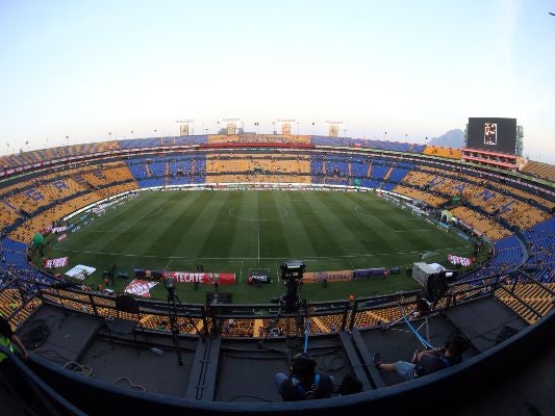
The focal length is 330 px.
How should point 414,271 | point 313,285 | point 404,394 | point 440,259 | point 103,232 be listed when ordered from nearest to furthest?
1. point 404,394
2. point 414,271
3. point 313,285
4. point 440,259
5. point 103,232

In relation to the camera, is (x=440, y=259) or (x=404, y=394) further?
(x=440, y=259)

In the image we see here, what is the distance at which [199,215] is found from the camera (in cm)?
4554

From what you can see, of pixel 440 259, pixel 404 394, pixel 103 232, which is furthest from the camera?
pixel 103 232

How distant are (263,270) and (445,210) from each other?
29511 mm

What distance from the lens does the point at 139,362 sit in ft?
16.2

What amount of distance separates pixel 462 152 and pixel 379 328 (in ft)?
216

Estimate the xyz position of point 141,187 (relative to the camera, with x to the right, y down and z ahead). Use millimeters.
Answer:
(-26214, -3906, 63851)

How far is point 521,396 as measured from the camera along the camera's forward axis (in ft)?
10.5

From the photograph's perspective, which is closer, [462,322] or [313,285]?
[462,322]

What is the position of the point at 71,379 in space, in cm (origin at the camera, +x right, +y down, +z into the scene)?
(-176, 146, 283)

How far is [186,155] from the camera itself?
3128 inches

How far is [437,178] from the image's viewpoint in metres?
61.8

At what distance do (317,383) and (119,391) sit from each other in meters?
1.77

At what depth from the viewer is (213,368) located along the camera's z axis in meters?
4.54

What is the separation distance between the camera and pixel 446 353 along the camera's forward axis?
385 cm

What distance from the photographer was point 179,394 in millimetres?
4361

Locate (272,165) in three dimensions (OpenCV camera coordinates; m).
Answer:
(-1.20, -9.50, 75.12)

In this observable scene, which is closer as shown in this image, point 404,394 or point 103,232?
point 404,394

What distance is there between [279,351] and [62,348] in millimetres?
3320

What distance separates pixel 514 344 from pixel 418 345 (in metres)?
2.37

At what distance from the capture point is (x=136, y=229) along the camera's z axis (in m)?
39.8

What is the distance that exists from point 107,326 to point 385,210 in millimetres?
47632
